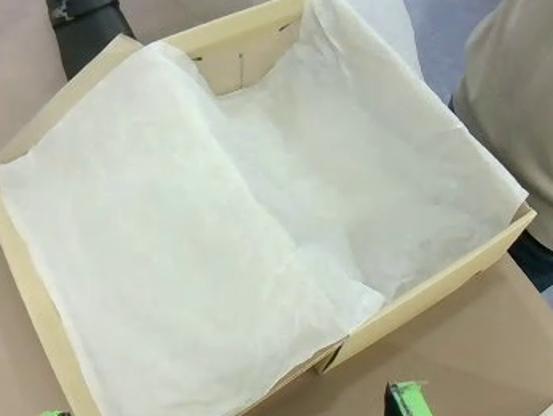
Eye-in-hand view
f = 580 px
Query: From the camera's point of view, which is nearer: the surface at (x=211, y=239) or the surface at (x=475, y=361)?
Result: The surface at (x=211, y=239) sits closer.
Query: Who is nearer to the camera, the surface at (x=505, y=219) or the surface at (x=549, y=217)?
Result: That's the surface at (x=505, y=219).
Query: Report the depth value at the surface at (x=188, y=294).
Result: About 45.3cm from the camera.
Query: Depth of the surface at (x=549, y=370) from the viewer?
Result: I'd say 51.5cm.
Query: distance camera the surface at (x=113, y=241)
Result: The surface at (x=113, y=241) sits about 48.5cm away.
